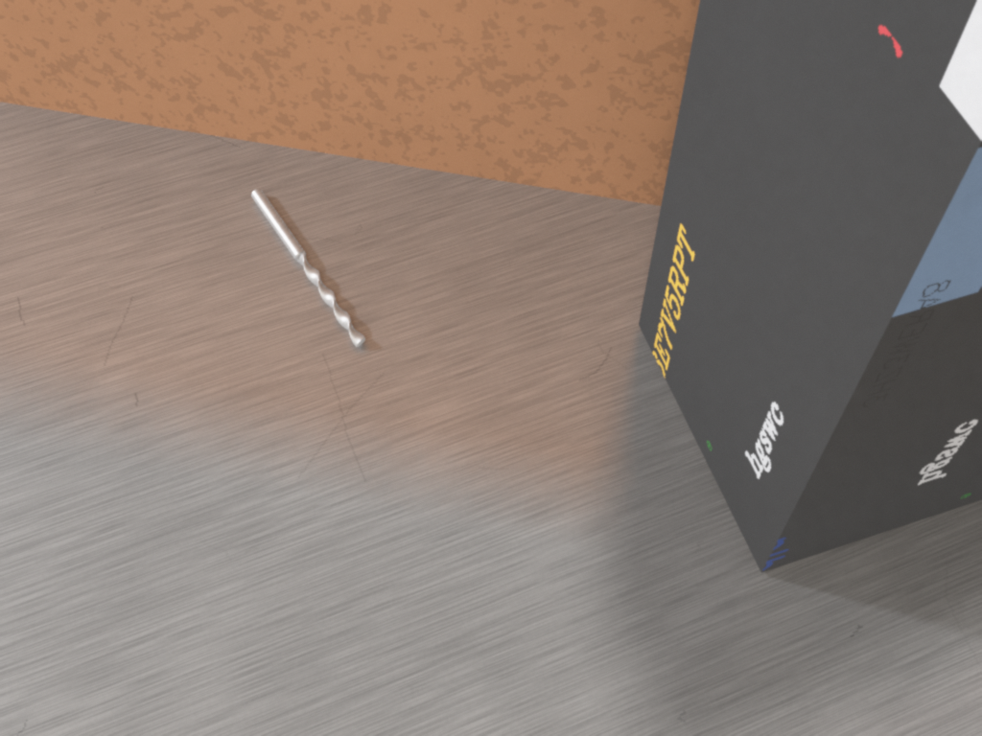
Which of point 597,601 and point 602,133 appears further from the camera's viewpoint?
point 602,133

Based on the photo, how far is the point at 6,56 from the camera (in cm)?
29.2

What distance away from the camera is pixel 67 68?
0.956 feet

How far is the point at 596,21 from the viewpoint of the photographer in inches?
9.62

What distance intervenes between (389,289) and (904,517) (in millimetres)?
126

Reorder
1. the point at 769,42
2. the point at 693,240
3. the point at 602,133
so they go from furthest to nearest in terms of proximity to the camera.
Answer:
the point at 602,133 → the point at 693,240 → the point at 769,42

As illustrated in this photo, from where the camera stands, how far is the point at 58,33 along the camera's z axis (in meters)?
0.281

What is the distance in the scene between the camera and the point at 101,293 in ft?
0.898

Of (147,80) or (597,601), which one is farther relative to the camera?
(147,80)

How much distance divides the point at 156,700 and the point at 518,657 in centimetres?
7.0

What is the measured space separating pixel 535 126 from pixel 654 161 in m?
0.030

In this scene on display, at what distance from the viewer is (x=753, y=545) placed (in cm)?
23.5

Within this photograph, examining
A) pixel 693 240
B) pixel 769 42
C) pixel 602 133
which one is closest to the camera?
pixel 769 42

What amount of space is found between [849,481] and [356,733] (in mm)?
103

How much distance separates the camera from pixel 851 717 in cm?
21.9

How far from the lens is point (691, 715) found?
0.220m

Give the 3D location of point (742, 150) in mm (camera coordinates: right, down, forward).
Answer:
(41, -36, 189)

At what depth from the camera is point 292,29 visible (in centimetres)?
26.4

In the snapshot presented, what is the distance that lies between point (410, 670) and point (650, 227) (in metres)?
0.125

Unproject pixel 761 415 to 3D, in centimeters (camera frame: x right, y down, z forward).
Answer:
(5.0, 0.9, 21.2)

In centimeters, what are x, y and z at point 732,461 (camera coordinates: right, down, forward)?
(4.9, 1.9, 23.3)

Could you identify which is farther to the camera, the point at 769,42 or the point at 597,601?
the point at 597,601

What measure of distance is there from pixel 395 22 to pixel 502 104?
1.26 inches
